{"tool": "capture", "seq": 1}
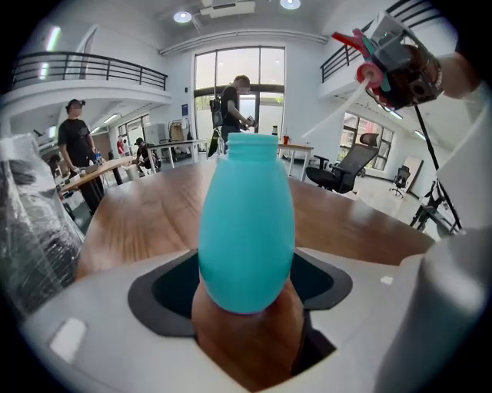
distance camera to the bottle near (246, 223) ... 6 centimetres
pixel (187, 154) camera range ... 415 centimetres
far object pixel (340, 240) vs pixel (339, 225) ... pixel (339, 225)
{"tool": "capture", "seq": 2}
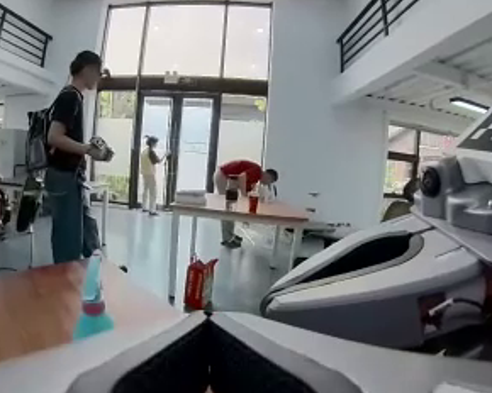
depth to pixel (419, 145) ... 465 centimetres
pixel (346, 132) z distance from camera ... 440 centimetres
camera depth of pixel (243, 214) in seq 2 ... 175 centimetres
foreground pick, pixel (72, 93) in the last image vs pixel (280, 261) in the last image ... pixel (72, 93) in the last image
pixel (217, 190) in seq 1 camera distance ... 6 centimetres
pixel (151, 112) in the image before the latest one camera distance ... 358 centimetres
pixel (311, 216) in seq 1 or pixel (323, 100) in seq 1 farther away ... pixel (323, 100) in seq 1
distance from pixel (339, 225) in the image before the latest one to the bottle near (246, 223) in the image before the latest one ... 22 centimetres
